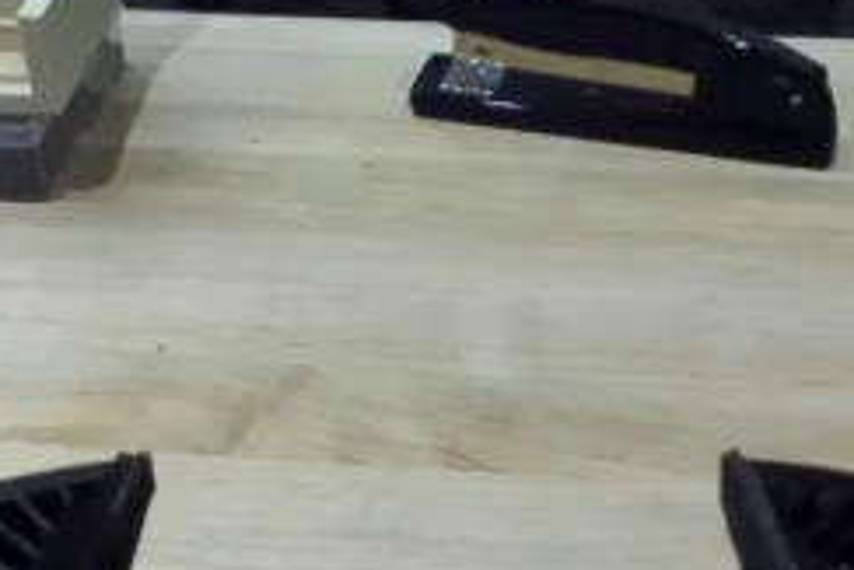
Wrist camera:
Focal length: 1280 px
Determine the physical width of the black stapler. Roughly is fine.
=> approximately 0.06 m
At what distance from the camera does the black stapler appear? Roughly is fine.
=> approximately 0.55 m
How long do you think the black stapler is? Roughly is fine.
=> approximately 0.16 m
